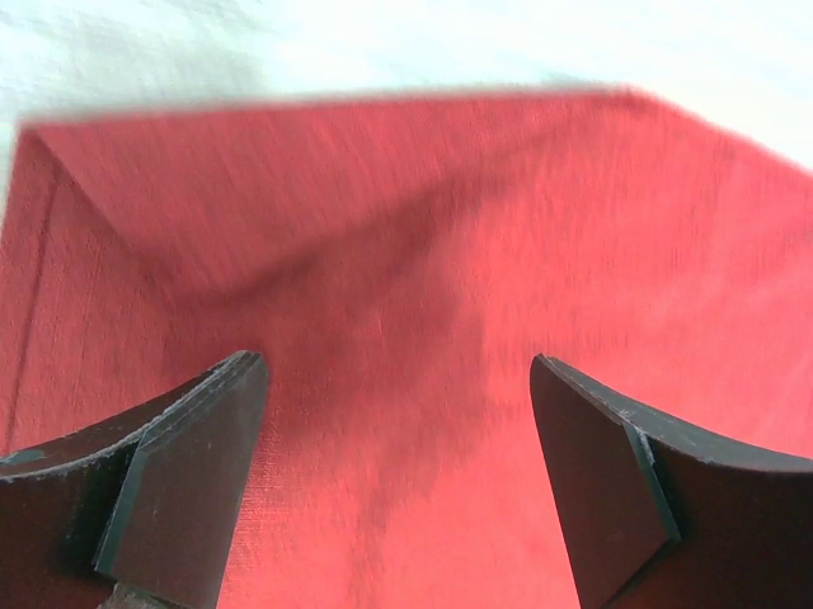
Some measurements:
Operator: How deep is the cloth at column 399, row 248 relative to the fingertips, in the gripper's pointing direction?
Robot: 4.2 centimeters
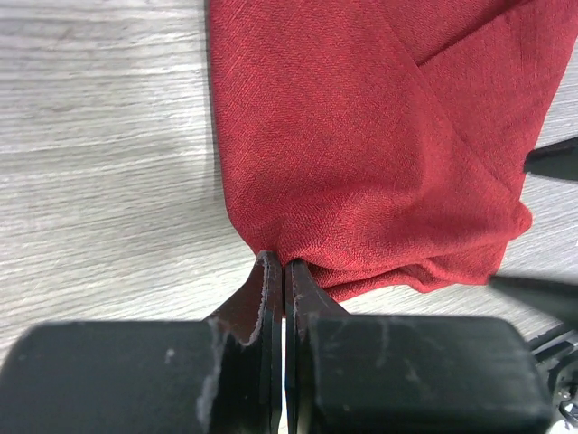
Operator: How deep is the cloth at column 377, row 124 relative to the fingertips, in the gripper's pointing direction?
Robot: 8.3 centimeters
